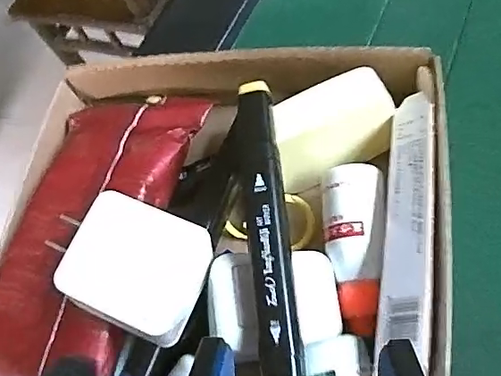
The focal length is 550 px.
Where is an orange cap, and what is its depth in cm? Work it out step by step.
Position in the image: (358, 306)
Edge pixels: (358, 279), (358, 336)
Size in the image = 336 - 279 = 57 px
True size ~ 2.2 cm
Distance = focal length * true size / size in the image = 550 * 2.2 / 57 = 21.2 cm
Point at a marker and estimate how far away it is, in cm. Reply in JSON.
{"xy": [271, 274], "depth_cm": 19.0}
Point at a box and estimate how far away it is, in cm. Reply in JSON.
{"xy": [430, 167], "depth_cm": 20.7}
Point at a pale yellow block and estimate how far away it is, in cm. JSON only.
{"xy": [337, 122], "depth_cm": 22.6}
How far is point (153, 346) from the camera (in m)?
0.208
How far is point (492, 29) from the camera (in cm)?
28.5
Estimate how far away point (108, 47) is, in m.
0.985
